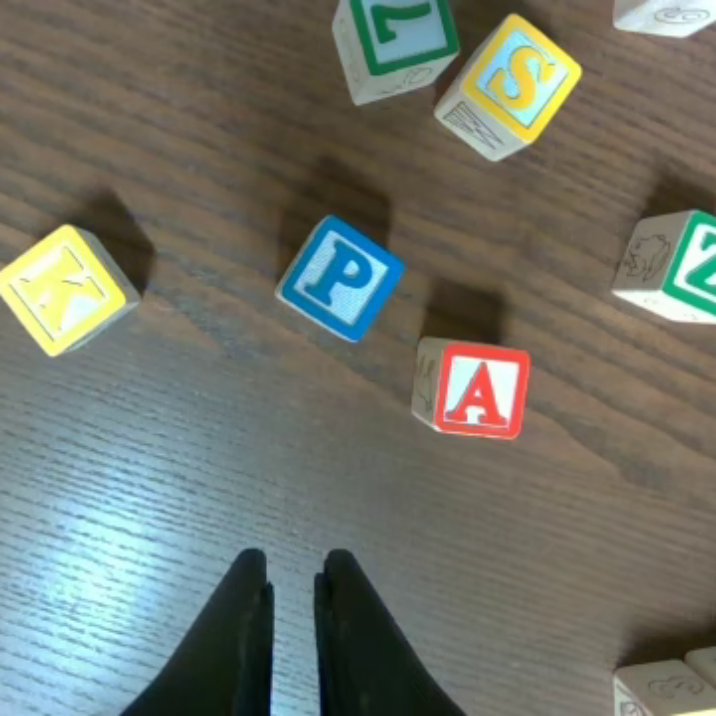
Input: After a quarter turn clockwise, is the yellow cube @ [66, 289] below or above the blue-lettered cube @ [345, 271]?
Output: Above.
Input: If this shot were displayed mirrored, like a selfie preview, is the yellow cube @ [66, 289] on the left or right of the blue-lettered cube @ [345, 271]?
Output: Right.
